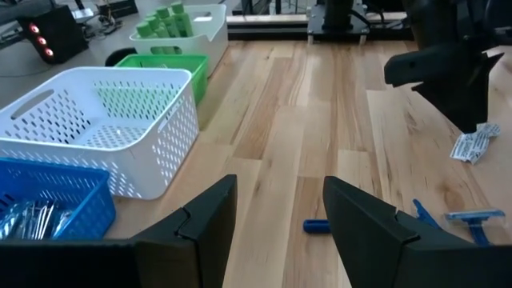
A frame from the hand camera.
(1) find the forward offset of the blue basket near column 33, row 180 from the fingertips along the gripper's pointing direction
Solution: Roughly 148 mm
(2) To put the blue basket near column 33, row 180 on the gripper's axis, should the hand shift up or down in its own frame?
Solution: Down
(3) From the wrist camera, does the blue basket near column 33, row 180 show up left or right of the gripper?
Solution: Left
